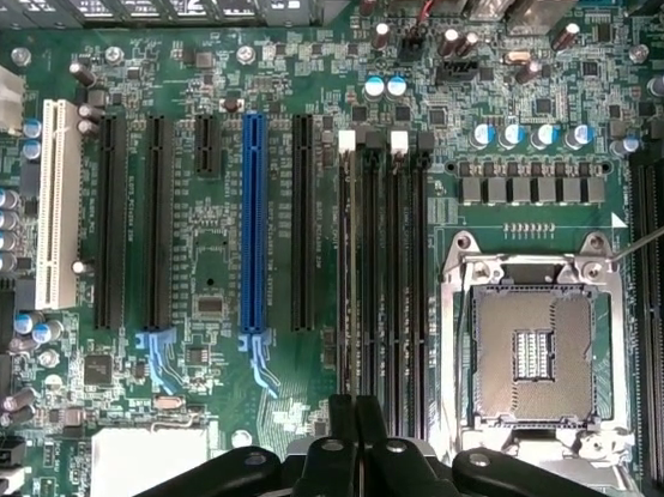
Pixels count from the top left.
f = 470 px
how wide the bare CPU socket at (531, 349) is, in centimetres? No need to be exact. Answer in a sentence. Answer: The real width of the bare CPU socket at (531, 349) is roughly 5 centimetres.
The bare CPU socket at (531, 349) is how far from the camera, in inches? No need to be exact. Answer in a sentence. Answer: Seen from the camera, the bare CPU socket at (531, 349) lies at a depth of 8 inches.
